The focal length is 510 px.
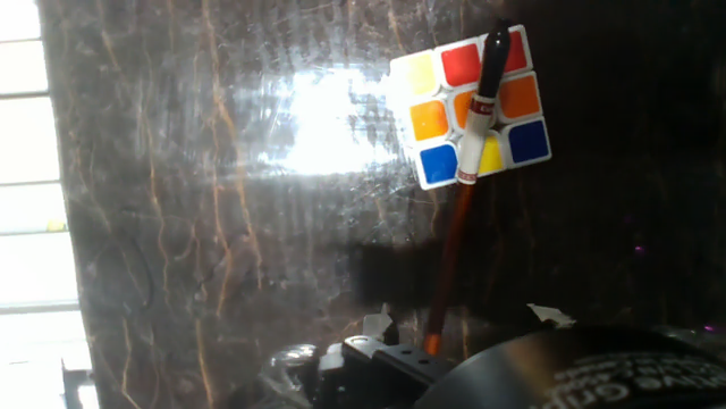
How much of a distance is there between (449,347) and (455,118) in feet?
0.442

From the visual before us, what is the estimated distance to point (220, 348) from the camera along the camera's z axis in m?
0.287

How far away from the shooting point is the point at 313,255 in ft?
0.909

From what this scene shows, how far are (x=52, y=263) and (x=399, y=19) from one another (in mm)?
228

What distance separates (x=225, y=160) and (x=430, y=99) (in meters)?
0.120

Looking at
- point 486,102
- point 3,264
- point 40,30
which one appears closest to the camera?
point 486,102

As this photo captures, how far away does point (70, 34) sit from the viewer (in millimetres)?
264

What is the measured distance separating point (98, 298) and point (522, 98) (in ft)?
0.802

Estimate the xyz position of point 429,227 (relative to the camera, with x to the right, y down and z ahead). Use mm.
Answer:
(31, 11, 273)

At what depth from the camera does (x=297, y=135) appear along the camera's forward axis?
10.55 inches

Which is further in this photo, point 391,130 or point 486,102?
point 391,130

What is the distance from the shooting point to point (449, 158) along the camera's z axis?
0.694ft

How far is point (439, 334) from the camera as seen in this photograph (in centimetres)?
28.1

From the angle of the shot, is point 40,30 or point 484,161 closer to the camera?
point 484,161

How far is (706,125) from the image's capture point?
260 millimetres

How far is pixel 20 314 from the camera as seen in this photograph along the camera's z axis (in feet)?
0.950

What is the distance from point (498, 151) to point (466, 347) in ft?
0.401

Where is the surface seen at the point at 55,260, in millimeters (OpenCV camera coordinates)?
(-174, 29, 284)

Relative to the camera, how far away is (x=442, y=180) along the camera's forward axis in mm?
213

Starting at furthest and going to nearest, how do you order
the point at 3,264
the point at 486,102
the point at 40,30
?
1. the point at 3,264
2. the point at 40,30
3. the point at 486,102

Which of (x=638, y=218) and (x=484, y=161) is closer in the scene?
(x=484, y=161)

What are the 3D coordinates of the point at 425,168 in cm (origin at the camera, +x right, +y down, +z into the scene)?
(2.3, -1.6, 21.4)

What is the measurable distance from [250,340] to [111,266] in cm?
8.6
